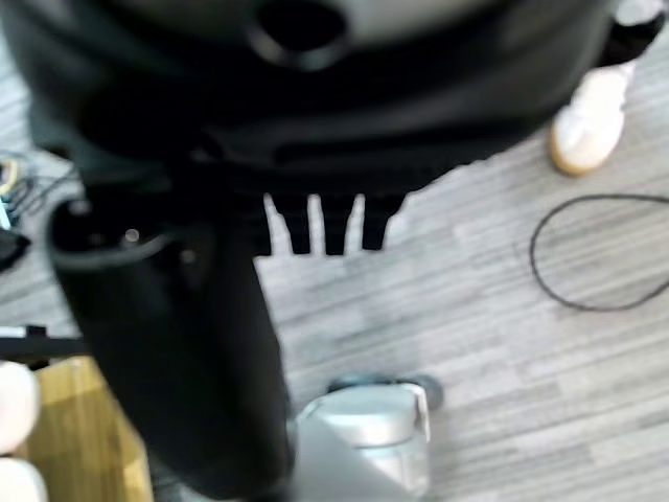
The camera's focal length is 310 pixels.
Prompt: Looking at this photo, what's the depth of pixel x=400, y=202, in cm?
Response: 9.6

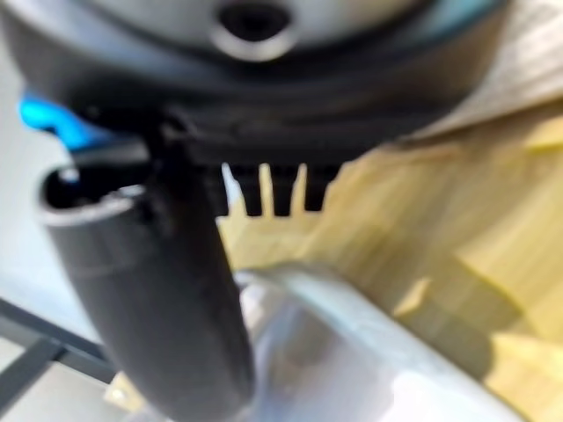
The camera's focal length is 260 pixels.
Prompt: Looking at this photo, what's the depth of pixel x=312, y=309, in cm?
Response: 10.9

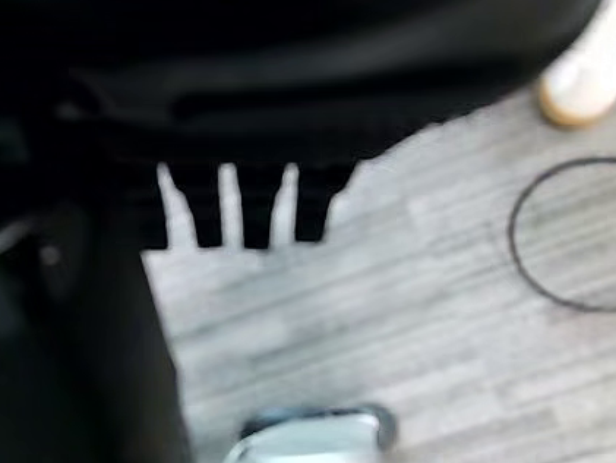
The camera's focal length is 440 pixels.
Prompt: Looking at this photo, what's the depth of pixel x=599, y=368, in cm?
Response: 51.4

